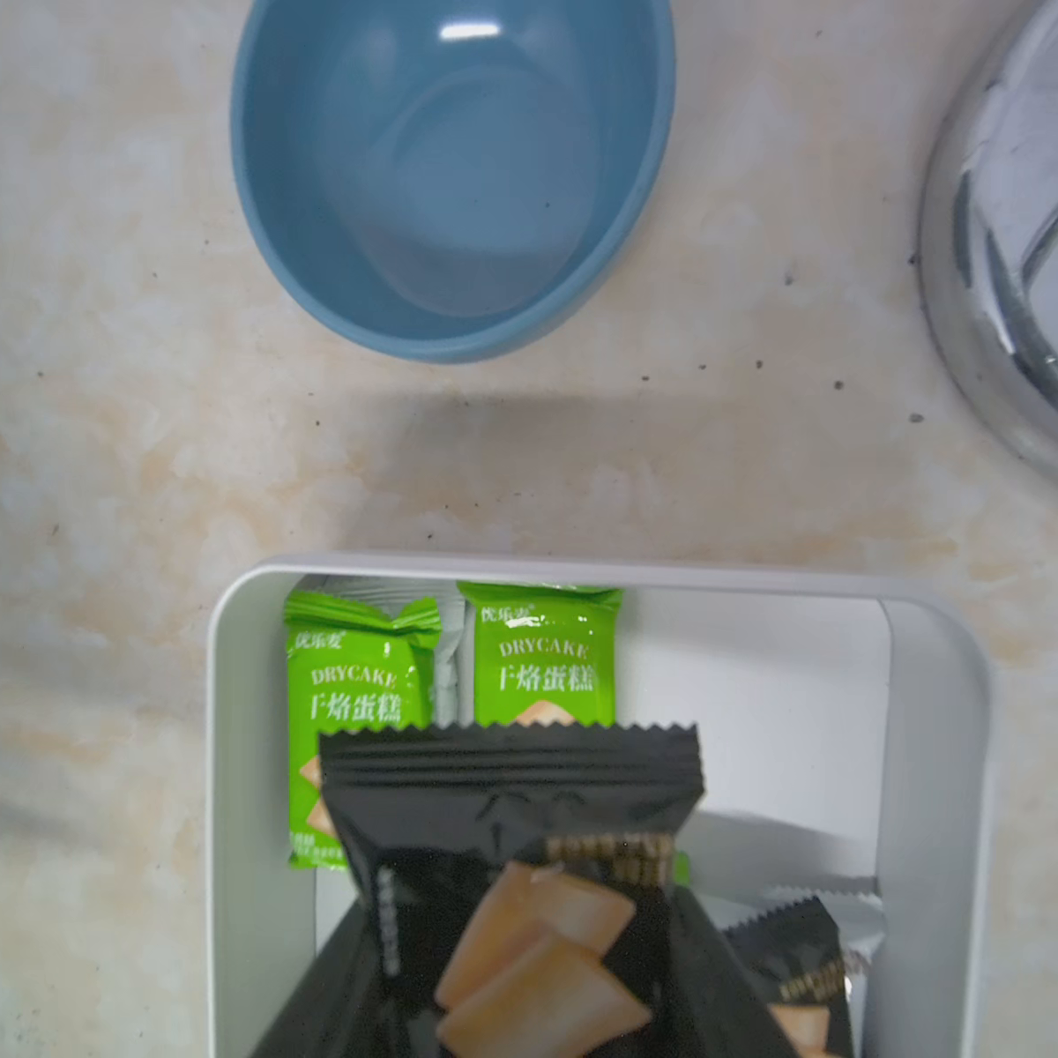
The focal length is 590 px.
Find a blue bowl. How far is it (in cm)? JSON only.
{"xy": [452, 134], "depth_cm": 18.7}
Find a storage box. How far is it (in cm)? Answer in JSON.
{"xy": [829, 677], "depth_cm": 17.8}
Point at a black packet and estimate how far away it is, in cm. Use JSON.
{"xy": [787, 949], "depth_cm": 15.6}
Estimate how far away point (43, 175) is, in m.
0.223
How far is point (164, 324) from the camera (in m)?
0.216
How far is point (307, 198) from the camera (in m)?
0.175
